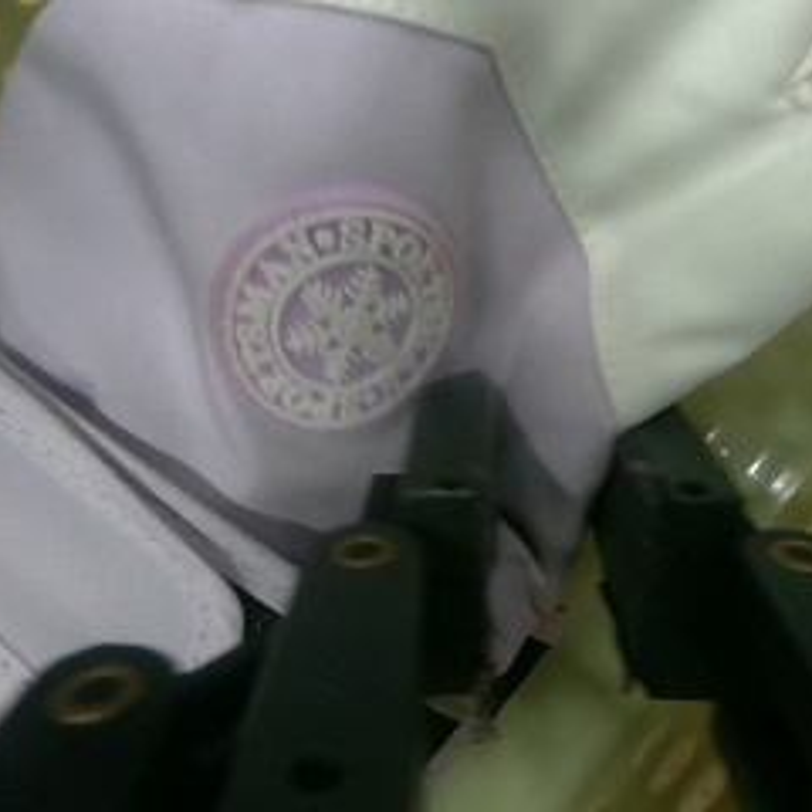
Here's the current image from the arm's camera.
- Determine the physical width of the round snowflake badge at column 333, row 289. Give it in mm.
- 28mm
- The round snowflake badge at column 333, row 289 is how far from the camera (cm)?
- 8.7cm
